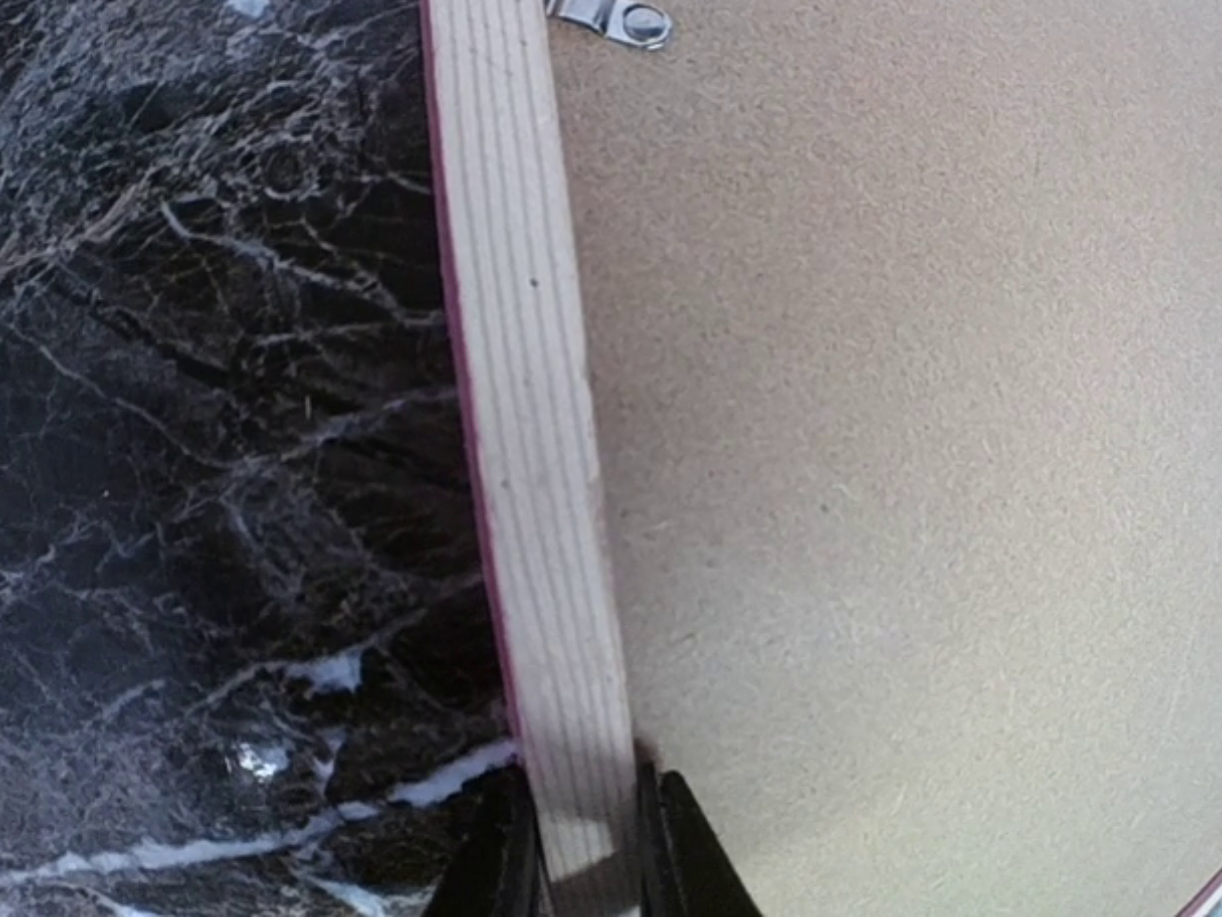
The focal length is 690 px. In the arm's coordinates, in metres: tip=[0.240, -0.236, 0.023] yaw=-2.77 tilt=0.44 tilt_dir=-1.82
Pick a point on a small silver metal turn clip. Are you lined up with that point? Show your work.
Small silver metal turn clip: pixel (579, 1)
Going straight down, the gripper lands at: (576, 778)
Offset right in the picture ~ 0.002 m
Offset up in the picture ~ 0.118 m
Picture right, in the arm's axes = (cos(yaw), sin(yaw)) = (cos(-2.77), sin(-2.77)) = (-0.932, -0.363)
Picture up, in the arm's axes = (-sin(yaw), cos(yaw)) = (0.363, -0.932)
Move = offset right * picture right + offset up * picture up = 0.002 * (-0.932, -0.363) + 0.118 * (0.363, -0.932) = (0.041, -0.111) m
Target = tip + move = (0.240, -0.236) + (0.041, -0.111) = (0.281, -0.347) m
Distance to move = sqrt(0.041**2 + (-0.111)**2) = 0.118 m
Lined up (within 0.02 m)? 0.118 >= 0.02, so no
